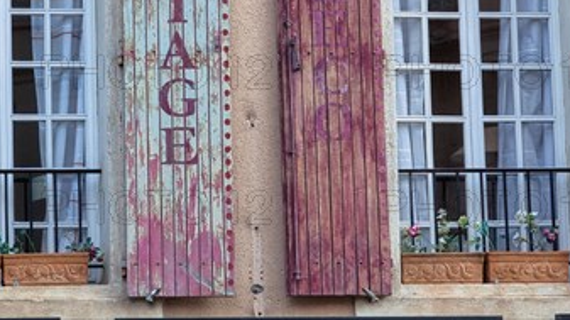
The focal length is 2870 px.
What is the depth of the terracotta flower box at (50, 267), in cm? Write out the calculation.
Edge pixels: (2, 270), (88, 268)
True size ≈ 39.3 cm
Apparent size = √((88 − 2)² + (270 − 268)²) = 86 px
Distance = focal length × true size / apparent size = 2870 × 39.3 / 86 = 1311.5 cm
